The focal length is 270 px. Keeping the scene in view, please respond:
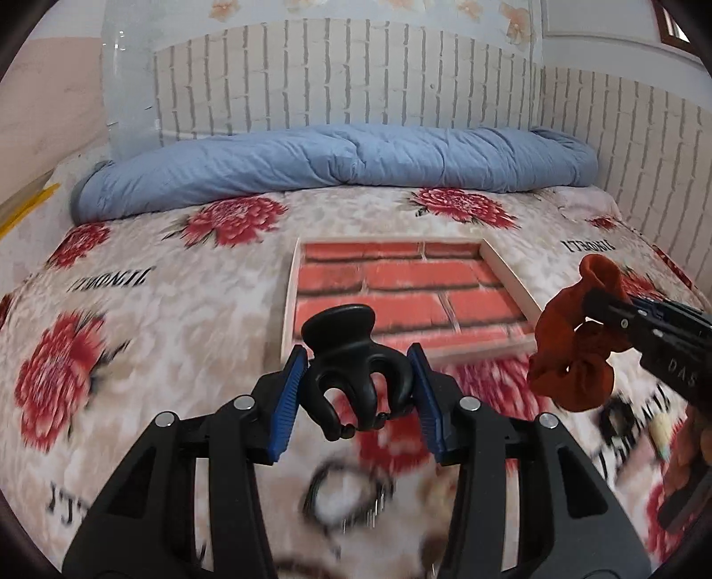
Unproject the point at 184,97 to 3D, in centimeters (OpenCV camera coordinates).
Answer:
(-70.3, -76.5, 77.0)

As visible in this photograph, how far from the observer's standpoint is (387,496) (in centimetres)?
17.8

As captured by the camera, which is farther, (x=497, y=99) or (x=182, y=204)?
(x=497, y=99)

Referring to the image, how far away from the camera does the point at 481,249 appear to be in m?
0.47

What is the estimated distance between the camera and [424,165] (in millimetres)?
723

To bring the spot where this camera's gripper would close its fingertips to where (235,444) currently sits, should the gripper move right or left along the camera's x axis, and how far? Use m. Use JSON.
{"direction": "left", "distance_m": 0.030}

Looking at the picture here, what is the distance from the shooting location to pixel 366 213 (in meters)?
0.60

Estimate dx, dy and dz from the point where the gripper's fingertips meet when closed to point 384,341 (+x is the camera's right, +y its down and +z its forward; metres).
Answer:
(0.034, 0.033, 0.184)

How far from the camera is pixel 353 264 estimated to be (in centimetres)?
43.6

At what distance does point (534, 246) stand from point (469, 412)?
58.2cm

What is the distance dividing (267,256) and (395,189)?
448mm

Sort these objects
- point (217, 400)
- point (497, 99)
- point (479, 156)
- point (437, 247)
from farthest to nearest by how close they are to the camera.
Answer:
point (497, 99), point (479, 156), point (437, 247), point (217, 400)

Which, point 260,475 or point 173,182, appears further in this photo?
point 173,182

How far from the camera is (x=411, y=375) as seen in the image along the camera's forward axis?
101mm

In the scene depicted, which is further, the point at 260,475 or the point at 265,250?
the point at 265,250

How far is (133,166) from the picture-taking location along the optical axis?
23.98 inches

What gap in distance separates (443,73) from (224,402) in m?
1.33

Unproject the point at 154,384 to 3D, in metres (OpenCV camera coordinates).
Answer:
(-0.233, 0.117, 0.240)

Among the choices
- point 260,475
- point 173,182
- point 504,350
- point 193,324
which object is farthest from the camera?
point 173,182

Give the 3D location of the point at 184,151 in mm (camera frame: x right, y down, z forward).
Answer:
(-539, -415, 667)

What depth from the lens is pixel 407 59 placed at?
0.85 meters

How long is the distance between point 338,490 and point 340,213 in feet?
1.73

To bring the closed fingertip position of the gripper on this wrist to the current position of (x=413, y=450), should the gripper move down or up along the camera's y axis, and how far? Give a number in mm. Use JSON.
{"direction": "down", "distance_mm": 116}

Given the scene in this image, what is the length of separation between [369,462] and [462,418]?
0.18 m

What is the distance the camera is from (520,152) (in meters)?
0.74

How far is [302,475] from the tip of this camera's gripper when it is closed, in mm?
150

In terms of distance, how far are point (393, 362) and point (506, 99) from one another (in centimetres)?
147.2
